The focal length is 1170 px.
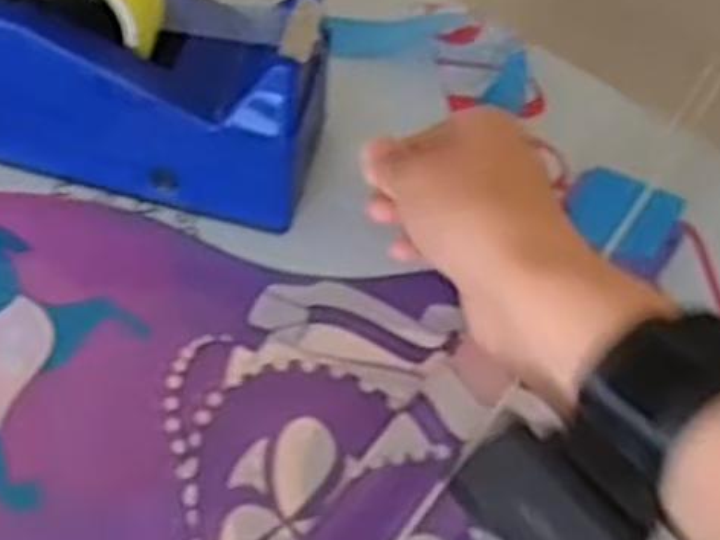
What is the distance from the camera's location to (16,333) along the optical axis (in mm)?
486

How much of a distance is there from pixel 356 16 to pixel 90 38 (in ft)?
0.603

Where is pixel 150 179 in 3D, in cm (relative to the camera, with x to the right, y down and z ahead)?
(-9.2, -4.0, 50.8)

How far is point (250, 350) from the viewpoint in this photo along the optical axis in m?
0.495

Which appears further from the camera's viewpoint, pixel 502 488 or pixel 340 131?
pixel 340 131

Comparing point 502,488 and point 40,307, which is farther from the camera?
point 40,307

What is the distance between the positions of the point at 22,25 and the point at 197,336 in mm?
149

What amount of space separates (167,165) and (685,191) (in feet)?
0.737

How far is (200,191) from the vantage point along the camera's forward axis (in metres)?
0.508

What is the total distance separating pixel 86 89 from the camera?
46.7 cm

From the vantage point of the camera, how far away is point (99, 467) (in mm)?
457

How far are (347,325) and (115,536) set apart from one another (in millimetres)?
134

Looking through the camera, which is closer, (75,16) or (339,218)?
(75,16)

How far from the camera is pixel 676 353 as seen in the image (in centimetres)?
35.3

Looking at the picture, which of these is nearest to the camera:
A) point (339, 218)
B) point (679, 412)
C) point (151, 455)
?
point (679, 412)

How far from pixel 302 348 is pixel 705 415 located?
18.0 centimetres

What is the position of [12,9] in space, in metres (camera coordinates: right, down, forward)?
(-0.139, -0.106, 0.454)

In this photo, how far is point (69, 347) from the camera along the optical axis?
485 millimetres

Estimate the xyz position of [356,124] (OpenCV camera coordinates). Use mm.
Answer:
(-4, -69, 570)

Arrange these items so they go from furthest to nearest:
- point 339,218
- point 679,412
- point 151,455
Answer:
point 339,218
point 151,455
point 679,412

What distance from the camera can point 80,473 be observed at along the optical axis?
45.5 cm

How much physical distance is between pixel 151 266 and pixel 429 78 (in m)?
0.173

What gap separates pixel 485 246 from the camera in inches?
15.93
